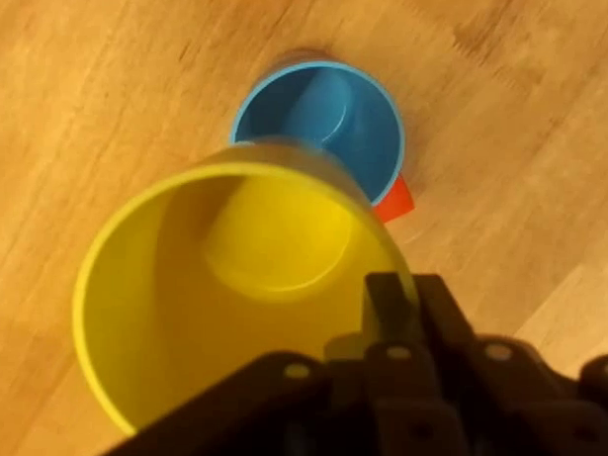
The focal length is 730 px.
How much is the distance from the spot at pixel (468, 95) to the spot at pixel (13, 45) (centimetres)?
My estimate is 24.5 cm.
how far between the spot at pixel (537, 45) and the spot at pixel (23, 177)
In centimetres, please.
I'd say 29.2 cm.
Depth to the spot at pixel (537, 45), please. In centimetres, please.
Somewhere near 39.8 cm.
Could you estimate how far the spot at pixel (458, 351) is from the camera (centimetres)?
Estimated at 13.3 cm.
